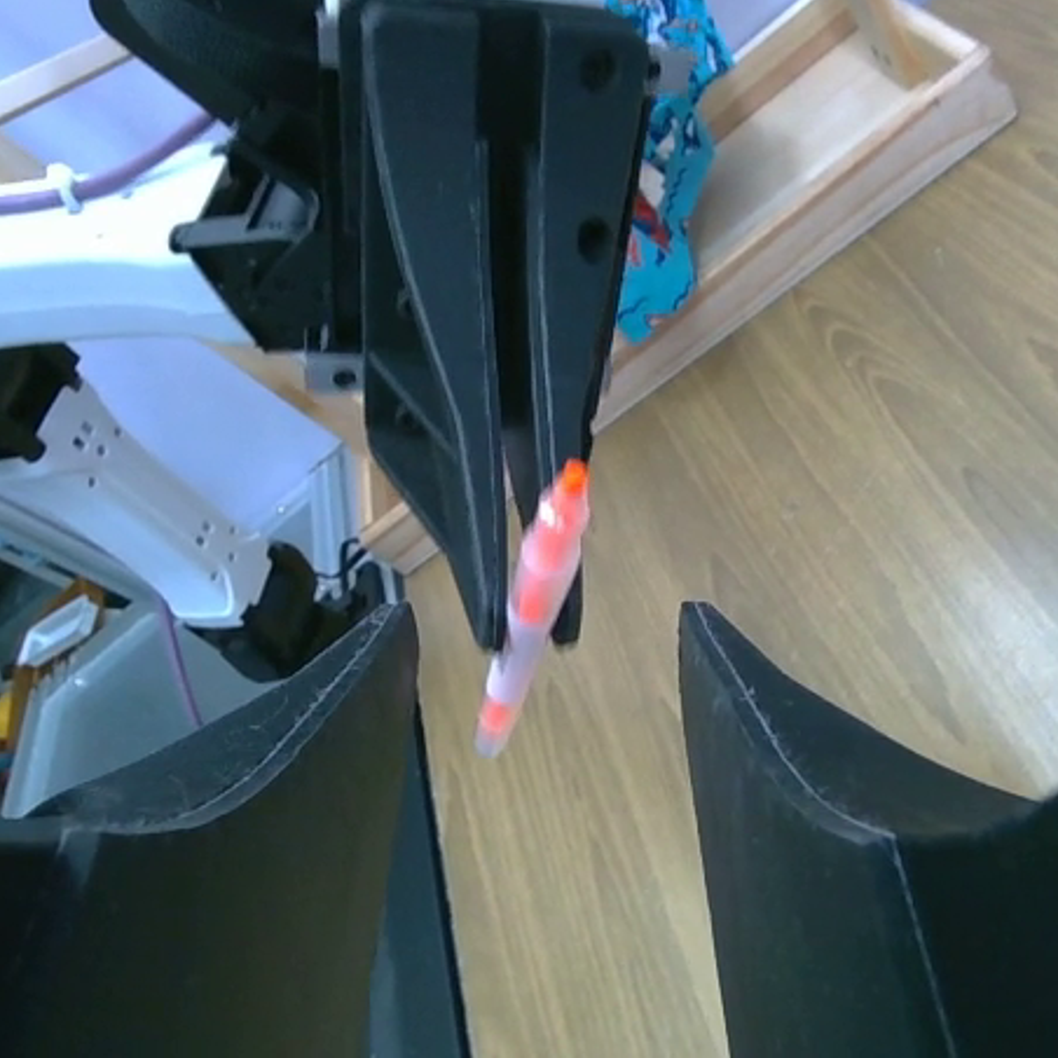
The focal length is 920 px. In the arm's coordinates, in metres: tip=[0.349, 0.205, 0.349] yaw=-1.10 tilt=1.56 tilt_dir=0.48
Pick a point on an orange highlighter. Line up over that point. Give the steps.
Orange highlighter: pixel (553, 541)
Where the gripper would land: (1040, 989)
Offset right in the image ≈ -0.001 m
Offset up in the image ≈ 0.020 m
Image right, in the arm's axes = (cos(yaw), sin(yaw)) = (cos(-1.10), sin(-1.10)) = (0.454, -0.891)
Image up, in the arm's axes = (-sin(yaw), cos(yaw)) = (0.891, 0.454)
Move = offset right × image right + offset up × image up = -0.001 × (0.454, -0.891) + 0.020 × (0.891, 0.454) = (0.017, 0.010) m
Target = tip + move = (0.349, 0.205) + (0.017, 0.010) = (0.366, 0.215) m
Distance to move = √(0.017² + 0.010²) = 0.01972 m
Lined up before moving (within 0.02 m)? 0.01972 < 0.02, so yes
